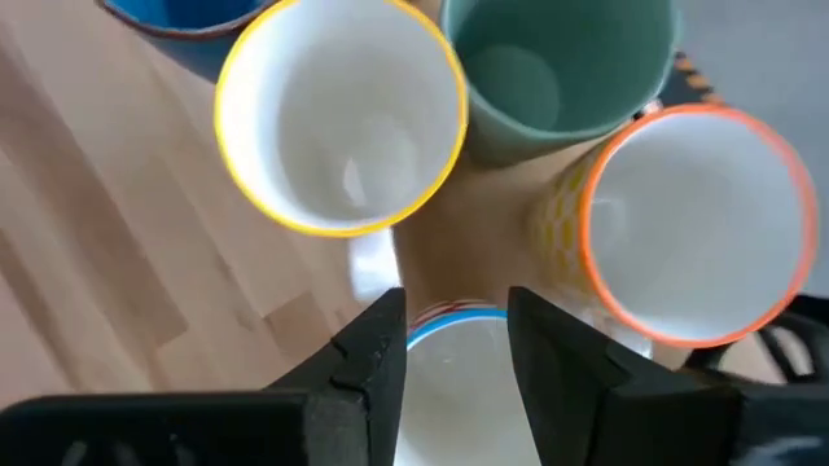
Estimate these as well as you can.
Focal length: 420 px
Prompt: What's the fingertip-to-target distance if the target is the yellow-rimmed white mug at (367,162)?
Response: 15.6cm

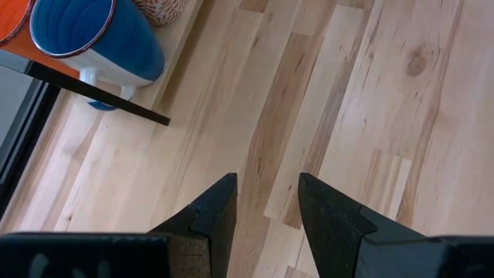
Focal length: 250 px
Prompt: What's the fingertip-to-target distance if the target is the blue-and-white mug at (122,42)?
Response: 19.8cm

